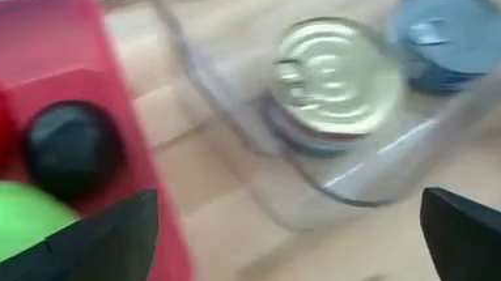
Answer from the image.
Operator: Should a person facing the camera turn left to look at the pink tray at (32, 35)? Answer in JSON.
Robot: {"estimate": "no"}
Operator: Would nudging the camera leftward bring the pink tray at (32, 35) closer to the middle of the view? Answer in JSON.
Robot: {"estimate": "yes"}
